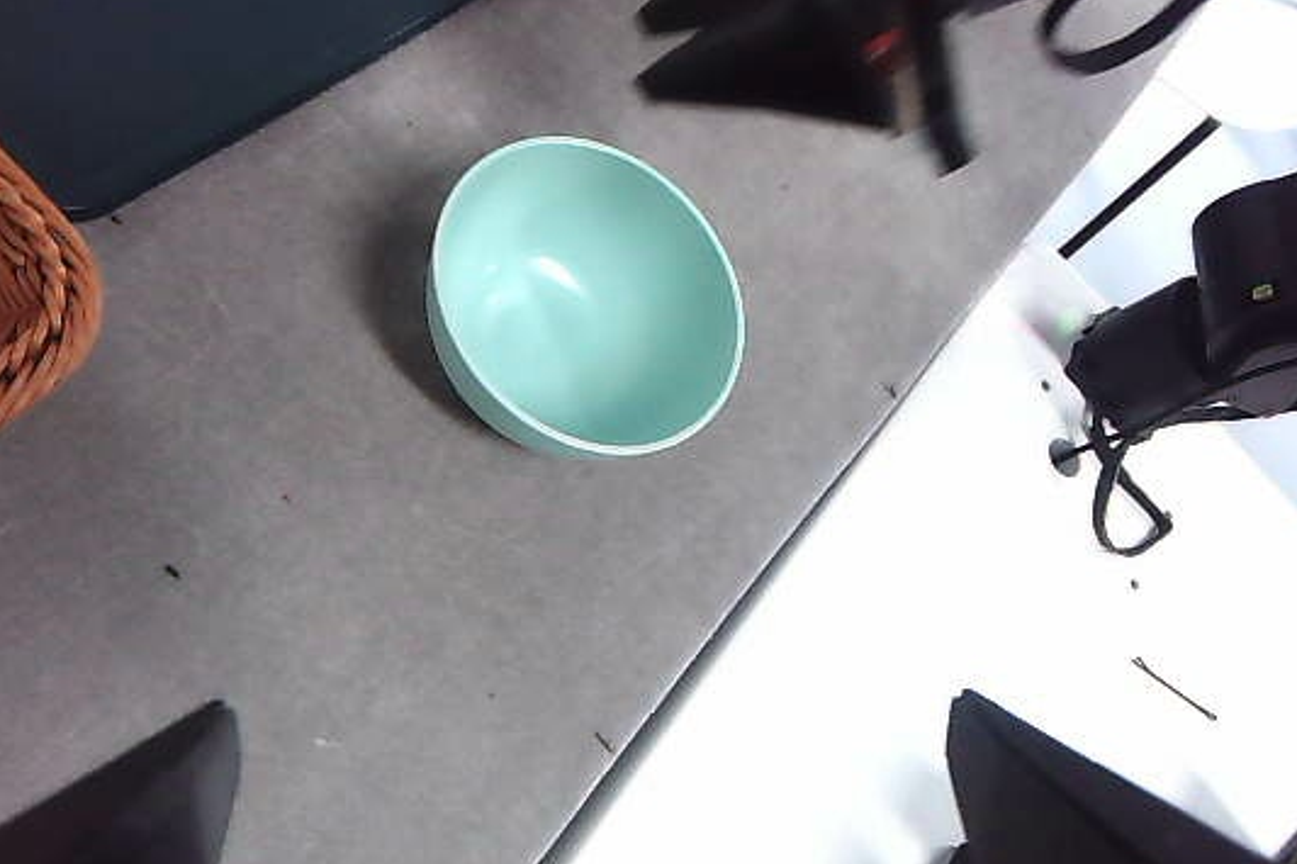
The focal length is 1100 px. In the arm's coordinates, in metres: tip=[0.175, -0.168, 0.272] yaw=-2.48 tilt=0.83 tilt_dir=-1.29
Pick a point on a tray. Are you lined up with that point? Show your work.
Tray: pixel (169, 1)
Going straight down, the gripper lands at: (293, 855)
Gap right in the image: about -0.078 m
Gap up in the image: about 0.291 m
Image right, in the arm's axes = (cos(yaw), sin(yaw)) = (cos(-2.48), sin(-2.48)) = (-0.789, -0.614)
Image up, in the arm's axes = (-sin(yaw), cos(yaw)) = (0.614, -0.789)
Move = gap right * image right + gap up * image up = -0.078 * (-0.789, -0.614) + 0.291 * (0.614, -0.789) = (0.240, -0.182) m
Goal = tip + move = (0.175, -0.168) + (0.240, -0.182) = (0.415, -0.350) m
Length of the move = sqrt(0.240^2 + (-0.182)^2) = 0.301 m
Lined up (within 0.02 m)? 0.301 >= 0.02, so no
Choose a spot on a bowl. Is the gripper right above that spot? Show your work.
Bowl: pixel (585, 293)
Going straight down, the gripper lands at: (293, 855)
Gap right in the image: about 0.092 m
Gap up in the image: about 0.215 m
Image right, in the arm's axes = (cos(yaw), sin(yaw)) = (cos(-2.48), sin(-2.48)) = (-0.789, -0.614)
Image up, in the arm's axes = (-sin(yaw), cos(yaw)) = (0.614, -0.789)
Move = gap right * image right + gap up * image up = 0.092 * (-0.789, -0.614) + 0.215 * (0.614, -0.789) = (0.059, -0.226) m
Goal = tip + move = (0.175, -0.168) + (0.059, -0.226) = (0.234, -0.394) m
Length of the move = sqrt(0.059^2 + (-0.226)^2) = 0.234 m
Lined up (within 0.02 m)? 0.234 >= 0.02, so no
